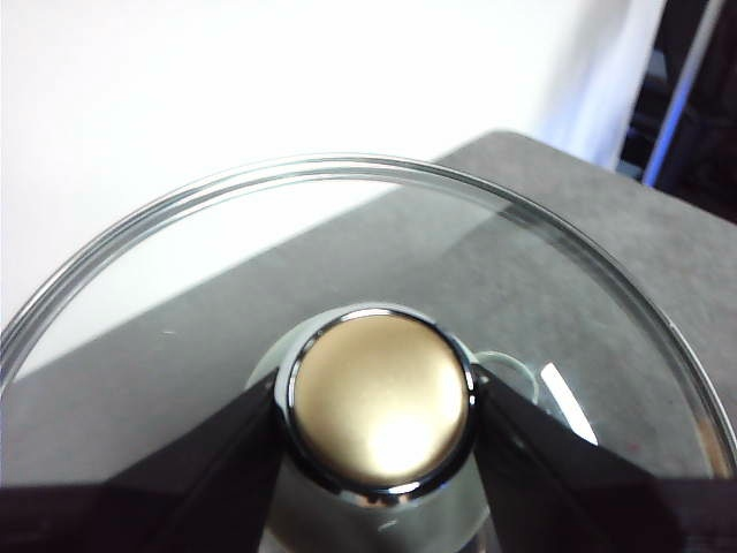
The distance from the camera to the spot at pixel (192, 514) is 7.7 centimeters.
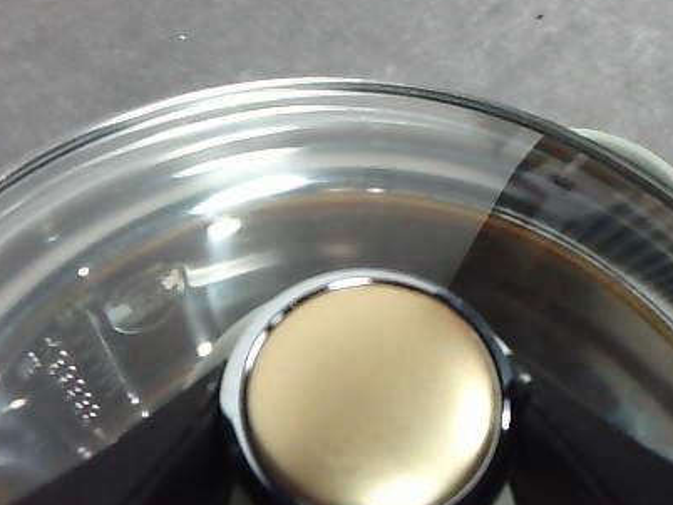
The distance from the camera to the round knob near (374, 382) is 10.9 centimeters.
